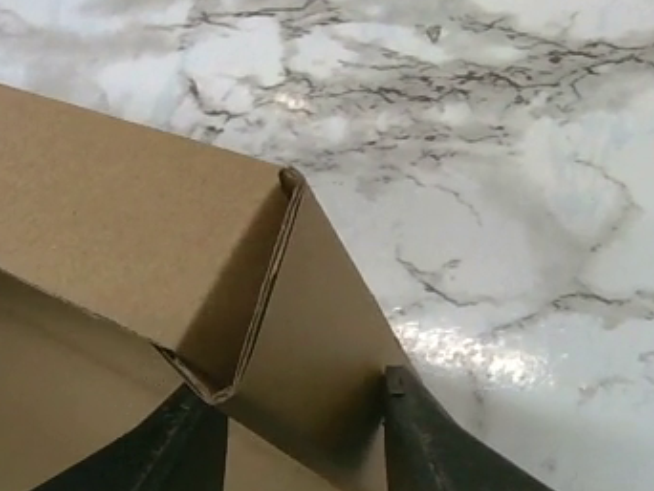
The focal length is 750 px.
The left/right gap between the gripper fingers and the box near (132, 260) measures 2.1 centimetres to the left.
